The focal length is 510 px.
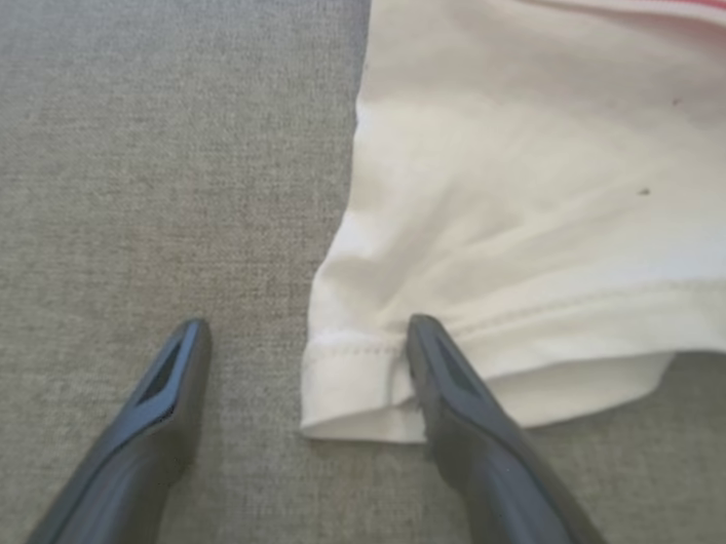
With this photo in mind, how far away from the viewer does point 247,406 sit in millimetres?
93

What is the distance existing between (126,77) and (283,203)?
60mm

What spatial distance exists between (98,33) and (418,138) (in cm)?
9.9

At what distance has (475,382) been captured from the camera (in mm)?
84

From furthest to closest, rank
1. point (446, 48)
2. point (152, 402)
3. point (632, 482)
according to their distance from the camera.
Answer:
point (446, 48) > point (632, 482) > point (152, 402)

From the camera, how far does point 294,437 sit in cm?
9.2

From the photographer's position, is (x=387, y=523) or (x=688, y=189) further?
(x=688, y=189)

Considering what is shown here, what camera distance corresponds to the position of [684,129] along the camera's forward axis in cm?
11.4

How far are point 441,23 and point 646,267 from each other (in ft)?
0.23

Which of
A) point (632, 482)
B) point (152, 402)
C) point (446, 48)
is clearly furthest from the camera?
point (446, 48)

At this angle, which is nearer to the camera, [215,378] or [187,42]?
[215,378]

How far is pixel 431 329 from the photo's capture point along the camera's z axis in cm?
9.4

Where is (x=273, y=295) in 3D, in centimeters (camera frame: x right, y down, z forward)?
(-1.8, 0.5, 10.3)

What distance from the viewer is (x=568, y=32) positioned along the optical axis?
0.12 m

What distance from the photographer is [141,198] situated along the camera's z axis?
10.9 centimetres

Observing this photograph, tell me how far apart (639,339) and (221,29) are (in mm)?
129

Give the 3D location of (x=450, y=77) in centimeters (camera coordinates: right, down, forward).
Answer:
(2.1, -4.7, 12.2)

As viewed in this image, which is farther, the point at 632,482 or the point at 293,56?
the point at 293,56

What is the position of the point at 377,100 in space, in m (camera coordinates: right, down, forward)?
(0.003, -0.042, 0.122)

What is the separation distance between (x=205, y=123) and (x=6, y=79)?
0.06 meters

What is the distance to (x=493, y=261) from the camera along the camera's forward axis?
104 mm

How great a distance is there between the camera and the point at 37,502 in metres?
0.08
